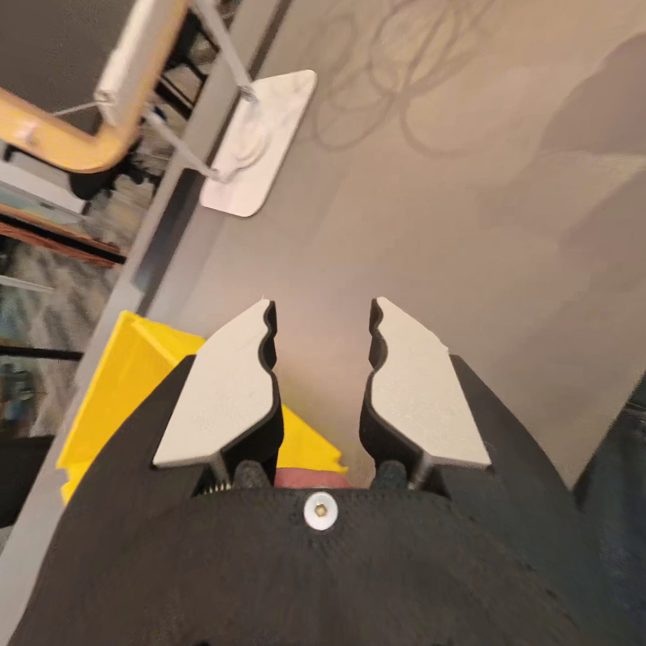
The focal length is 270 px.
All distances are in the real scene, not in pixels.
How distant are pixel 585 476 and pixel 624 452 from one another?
2.8 centimetres

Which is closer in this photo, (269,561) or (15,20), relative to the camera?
(269,561)

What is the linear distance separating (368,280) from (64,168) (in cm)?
32.9

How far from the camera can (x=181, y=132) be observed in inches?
88.32

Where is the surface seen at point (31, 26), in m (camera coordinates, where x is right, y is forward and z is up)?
(-0.266, 0.247, 0.271)

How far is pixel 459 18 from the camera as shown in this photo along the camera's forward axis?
0.909 feet

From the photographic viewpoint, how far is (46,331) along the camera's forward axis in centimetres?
300.4

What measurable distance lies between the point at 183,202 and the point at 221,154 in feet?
0.386

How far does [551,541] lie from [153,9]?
43.4cm

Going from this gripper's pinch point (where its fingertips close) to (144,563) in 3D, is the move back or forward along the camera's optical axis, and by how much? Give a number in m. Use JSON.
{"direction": "back", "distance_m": 0.100}

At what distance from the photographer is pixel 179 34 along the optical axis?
149.6 centimetres

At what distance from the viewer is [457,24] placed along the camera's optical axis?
0.909 feet

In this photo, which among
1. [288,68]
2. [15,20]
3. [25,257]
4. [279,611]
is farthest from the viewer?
[25,257]

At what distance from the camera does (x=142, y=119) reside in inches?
62.73

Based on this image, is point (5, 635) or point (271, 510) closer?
point (271, 510)

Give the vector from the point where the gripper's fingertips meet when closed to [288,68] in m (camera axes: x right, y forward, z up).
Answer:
(-0.053, 0.275, 0.382)

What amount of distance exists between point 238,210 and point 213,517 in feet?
1.398

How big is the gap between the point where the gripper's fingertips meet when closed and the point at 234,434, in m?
0.088

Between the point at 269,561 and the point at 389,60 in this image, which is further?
the point at 389,60

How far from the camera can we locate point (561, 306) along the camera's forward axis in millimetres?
189

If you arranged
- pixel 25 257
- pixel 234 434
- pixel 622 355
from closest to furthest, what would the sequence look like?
pixel 234 434 < pixel 622 355 < pixel 25 257

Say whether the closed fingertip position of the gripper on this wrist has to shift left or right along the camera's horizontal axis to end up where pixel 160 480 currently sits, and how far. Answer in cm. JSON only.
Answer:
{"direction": "left", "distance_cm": 3.4}

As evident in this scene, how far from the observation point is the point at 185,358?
90mm

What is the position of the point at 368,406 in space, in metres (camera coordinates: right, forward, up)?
(0.012, 0.073, -0.023)

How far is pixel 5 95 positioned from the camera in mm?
252

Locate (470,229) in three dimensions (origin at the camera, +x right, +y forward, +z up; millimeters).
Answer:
(125, 230, 79)

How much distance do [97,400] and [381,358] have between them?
0.382 metres
